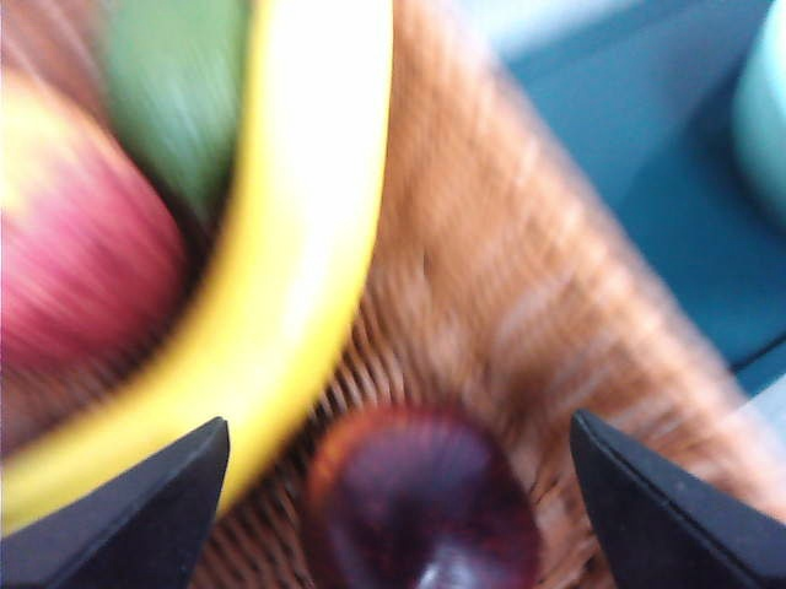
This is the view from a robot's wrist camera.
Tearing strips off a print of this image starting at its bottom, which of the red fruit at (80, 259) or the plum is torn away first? The plum
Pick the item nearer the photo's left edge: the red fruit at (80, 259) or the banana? The red fruit
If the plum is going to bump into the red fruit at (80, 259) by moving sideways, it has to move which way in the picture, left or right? Left
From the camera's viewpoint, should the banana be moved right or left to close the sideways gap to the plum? Right
